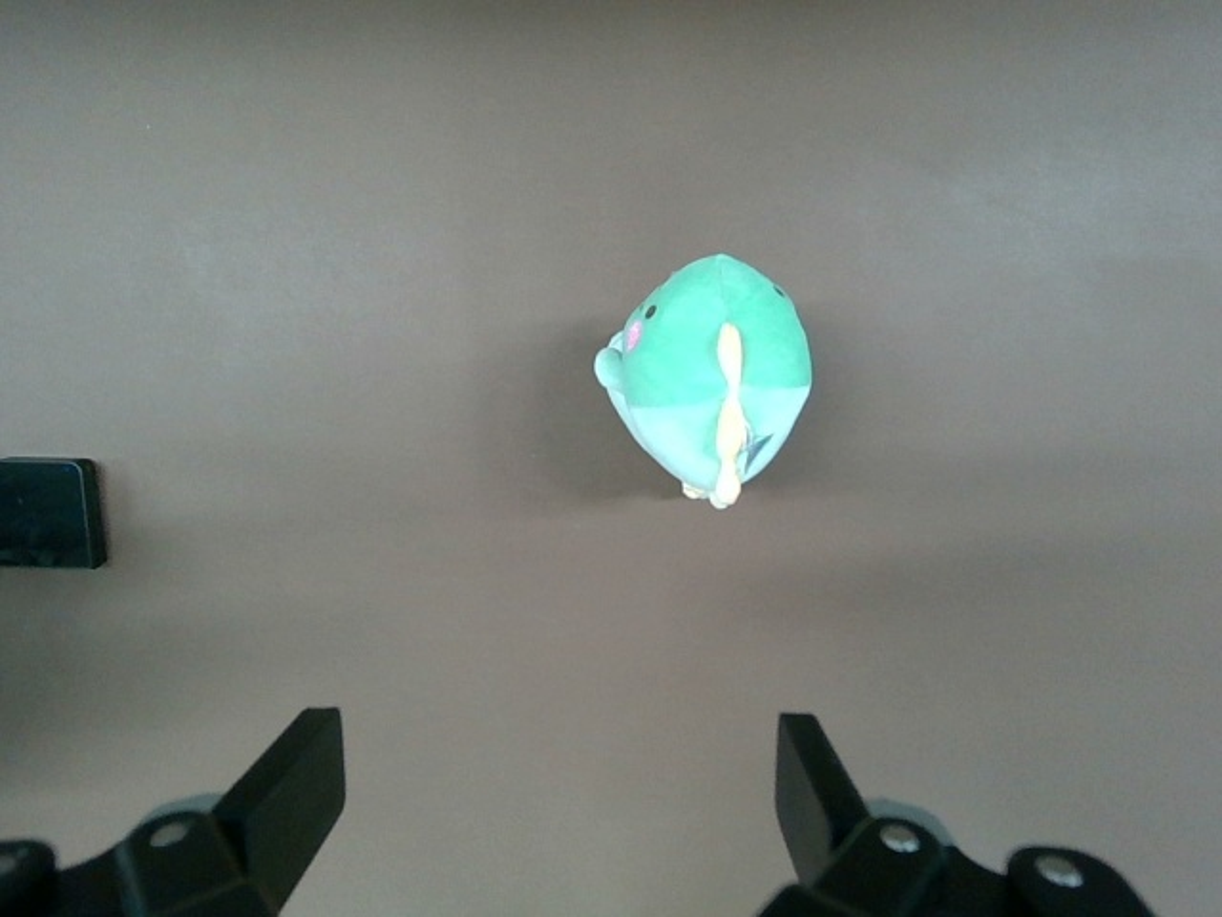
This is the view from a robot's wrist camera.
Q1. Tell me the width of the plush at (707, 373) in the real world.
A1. ~4.3 inches

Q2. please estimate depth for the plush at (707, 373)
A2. ~14.5 inches

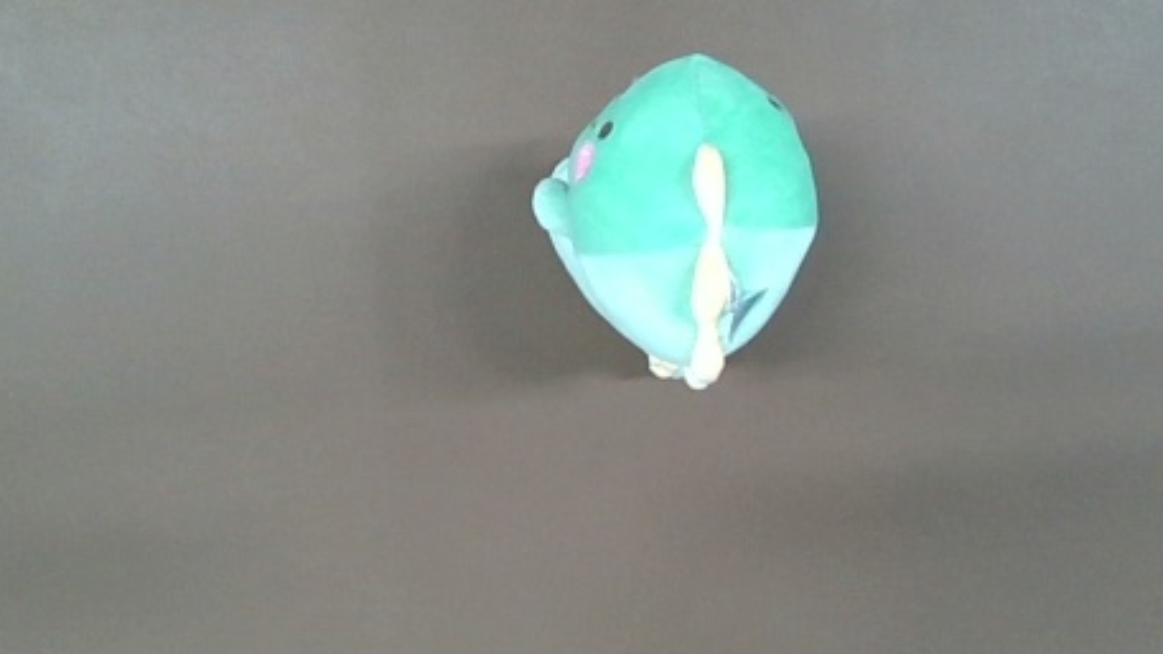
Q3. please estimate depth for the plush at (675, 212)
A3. ~14.8 inches

